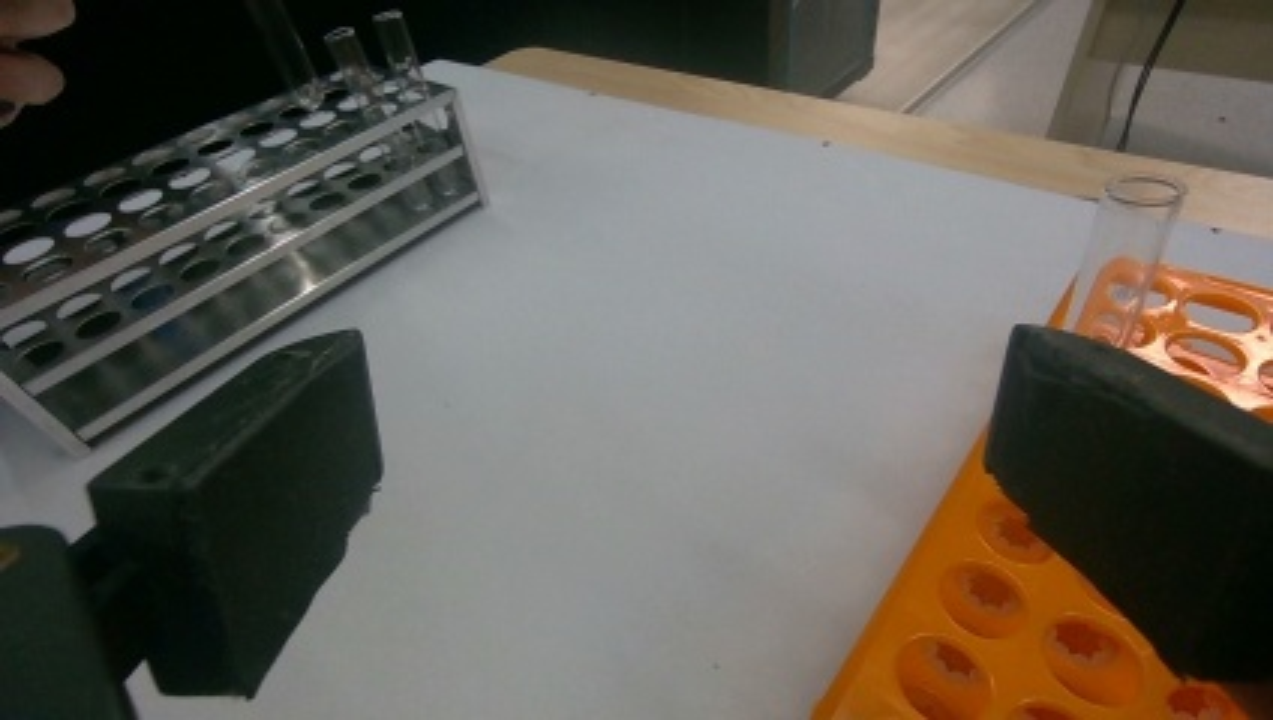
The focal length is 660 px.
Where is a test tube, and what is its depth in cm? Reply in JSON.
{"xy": [1139, 208], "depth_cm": 14.1}
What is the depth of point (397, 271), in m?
0.363
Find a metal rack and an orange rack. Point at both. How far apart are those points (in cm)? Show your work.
Metal rack: at (226, 247), depth ~ 31.5 cm
Orange rack: at (995, 637), depth ~ 14.3 cm
Offset across the image ~ 30.1 cm
Depth offset = 31.5 - 14.3 = 17.2 cm
Straight-line distance = sqrt(offset across the image**2 + depth offset**2) = sqrt(30.1**2 + 17.2**2) = 34.7 cm
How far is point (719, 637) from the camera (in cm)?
19.8
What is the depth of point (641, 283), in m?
0.330
